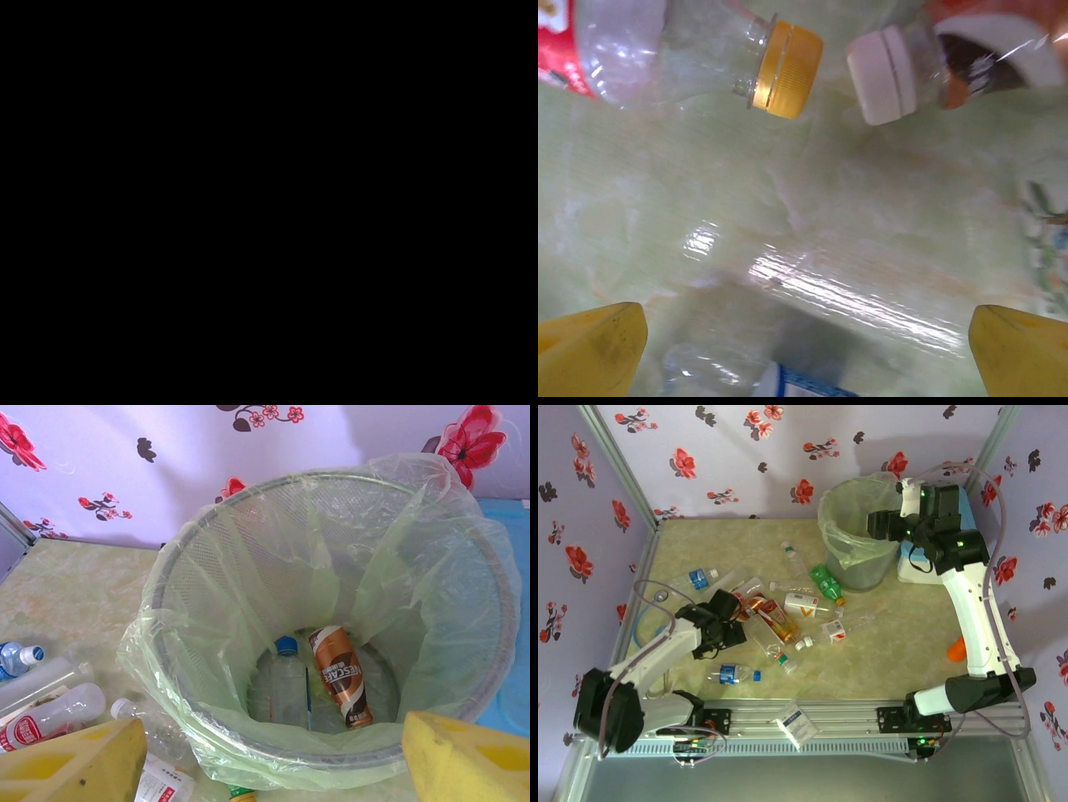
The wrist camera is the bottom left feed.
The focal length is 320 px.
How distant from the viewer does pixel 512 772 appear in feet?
0.199

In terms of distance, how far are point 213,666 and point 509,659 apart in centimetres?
24.6

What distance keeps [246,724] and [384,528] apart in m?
0.231

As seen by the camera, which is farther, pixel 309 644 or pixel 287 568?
pixel 309 644

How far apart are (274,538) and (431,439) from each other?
241mm

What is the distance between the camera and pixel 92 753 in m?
0.070

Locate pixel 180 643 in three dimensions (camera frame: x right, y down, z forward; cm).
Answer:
(-6.6, 2.9, 24.5)

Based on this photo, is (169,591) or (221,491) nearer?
(169,591)

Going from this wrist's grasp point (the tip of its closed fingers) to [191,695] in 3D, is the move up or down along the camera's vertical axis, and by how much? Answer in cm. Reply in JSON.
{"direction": "down", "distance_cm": 2.2}

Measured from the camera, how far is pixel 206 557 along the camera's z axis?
307 millimetres

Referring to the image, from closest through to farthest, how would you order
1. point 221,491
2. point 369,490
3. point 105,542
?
point 369,490 → point 221,491 → point 105,542

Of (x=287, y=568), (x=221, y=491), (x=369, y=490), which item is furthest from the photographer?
(x=221, y=491)

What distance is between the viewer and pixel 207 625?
310mm

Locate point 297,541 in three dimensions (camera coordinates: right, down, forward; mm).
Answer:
(34, -69, 359)

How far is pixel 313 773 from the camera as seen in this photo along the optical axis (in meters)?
0.175

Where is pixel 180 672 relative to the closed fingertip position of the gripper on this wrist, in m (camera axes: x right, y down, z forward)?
(-0.060, 0.009, 0.123)

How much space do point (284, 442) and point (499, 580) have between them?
0.338 metres

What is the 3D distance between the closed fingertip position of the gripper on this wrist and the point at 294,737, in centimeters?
11.2

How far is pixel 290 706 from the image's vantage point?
454 millimetres

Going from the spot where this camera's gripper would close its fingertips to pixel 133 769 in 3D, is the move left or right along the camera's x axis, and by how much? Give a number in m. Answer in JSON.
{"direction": "left", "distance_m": 0.038}

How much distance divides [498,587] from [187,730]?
0.227 metres

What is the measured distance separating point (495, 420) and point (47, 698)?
70.9 cm

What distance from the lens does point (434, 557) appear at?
10.67 inches

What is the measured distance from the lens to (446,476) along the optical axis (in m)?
0.261

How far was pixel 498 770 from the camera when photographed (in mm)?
61

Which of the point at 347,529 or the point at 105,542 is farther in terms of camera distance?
the point at 105,542

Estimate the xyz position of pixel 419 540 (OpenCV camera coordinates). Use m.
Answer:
(0.133, -0.055, 0.280)
